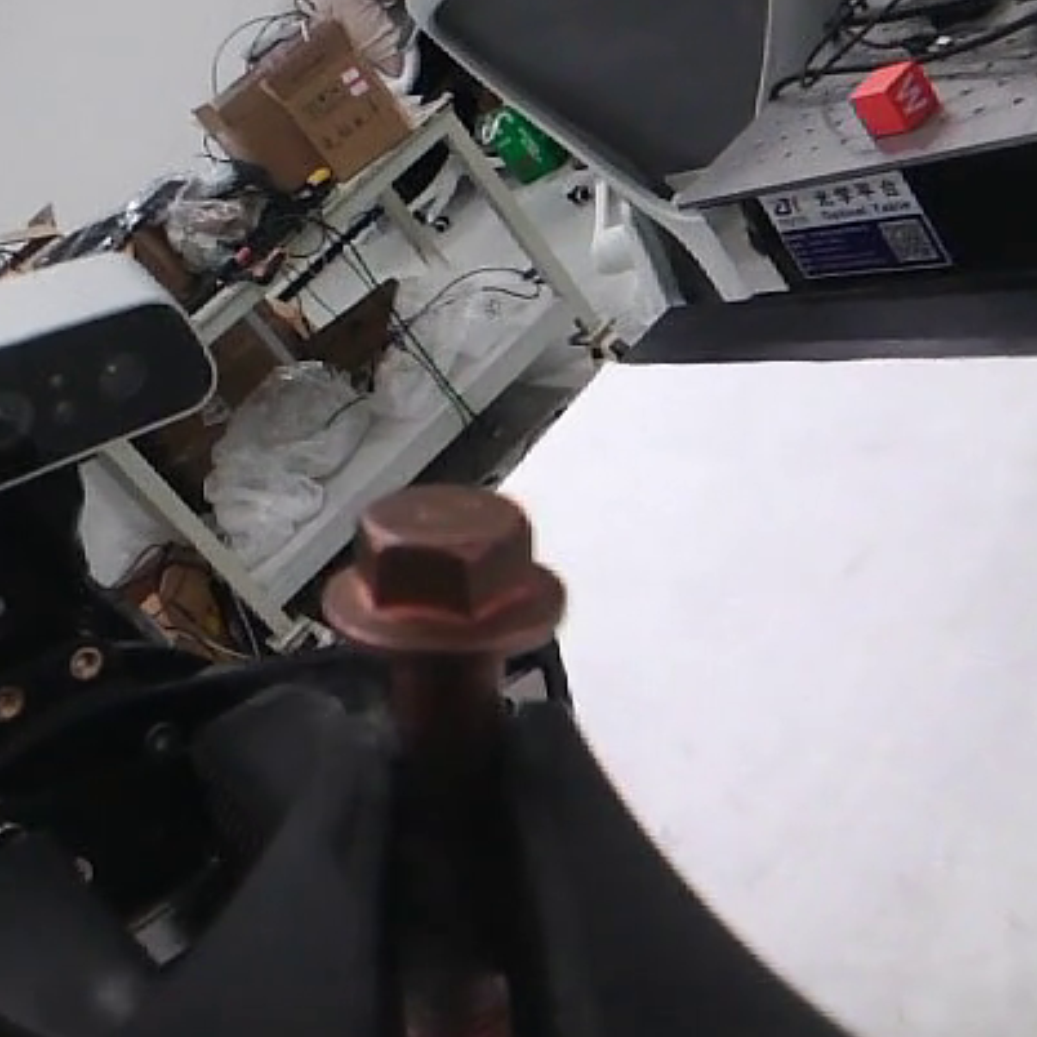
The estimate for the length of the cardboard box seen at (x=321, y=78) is 0.27 m.
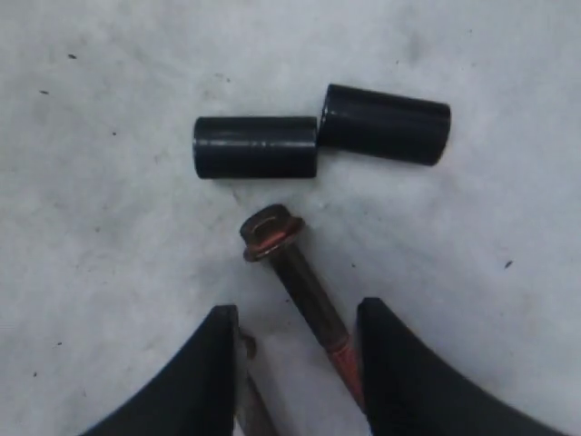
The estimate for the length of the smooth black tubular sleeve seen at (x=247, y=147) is 0.03 m.
